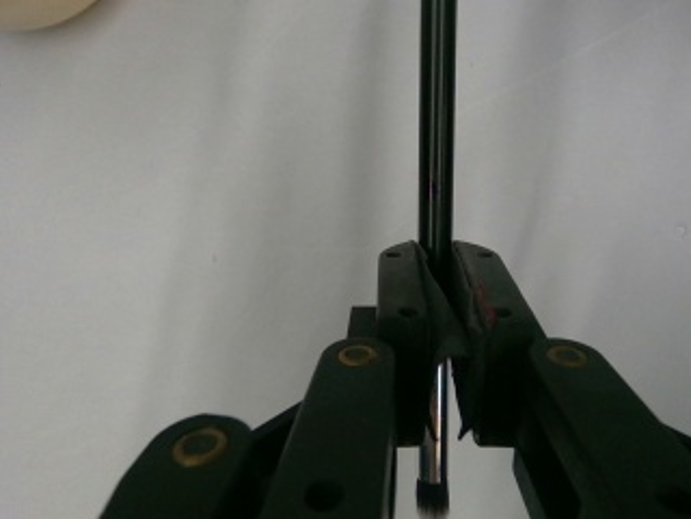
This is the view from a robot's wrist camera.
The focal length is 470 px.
Verify: the thin black brush at (435, 130) has smaller depth from the camera than the point at (158, 271).
yes

Tell me the distance between the camera and the point at (50, 76).
Estimated at 18.6 centimetres.

what depth is the point at (100, 470) at
The point at (100, 470) sits about 20.8 centimetres away.

